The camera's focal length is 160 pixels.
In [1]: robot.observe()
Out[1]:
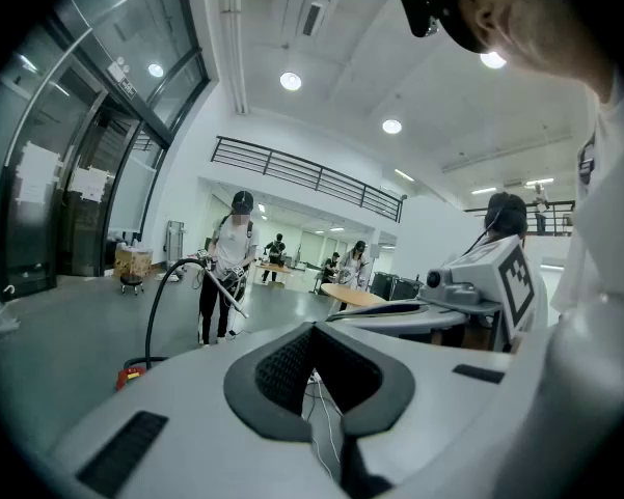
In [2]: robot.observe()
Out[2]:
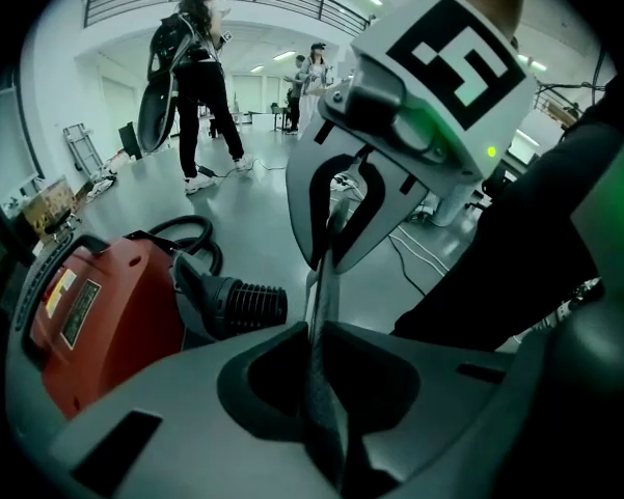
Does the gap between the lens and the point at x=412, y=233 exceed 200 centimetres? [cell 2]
No
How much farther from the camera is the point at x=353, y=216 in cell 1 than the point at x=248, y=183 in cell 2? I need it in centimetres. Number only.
336
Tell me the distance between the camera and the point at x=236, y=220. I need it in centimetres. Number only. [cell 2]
79
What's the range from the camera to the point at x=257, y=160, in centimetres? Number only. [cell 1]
381
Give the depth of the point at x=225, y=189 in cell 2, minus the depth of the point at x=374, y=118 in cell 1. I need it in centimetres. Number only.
-269
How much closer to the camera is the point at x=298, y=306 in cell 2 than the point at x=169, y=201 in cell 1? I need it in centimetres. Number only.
197
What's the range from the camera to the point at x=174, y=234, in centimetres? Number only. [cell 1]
286
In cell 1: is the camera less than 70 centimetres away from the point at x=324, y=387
No
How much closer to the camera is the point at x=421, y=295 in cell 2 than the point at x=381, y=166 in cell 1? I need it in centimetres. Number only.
427
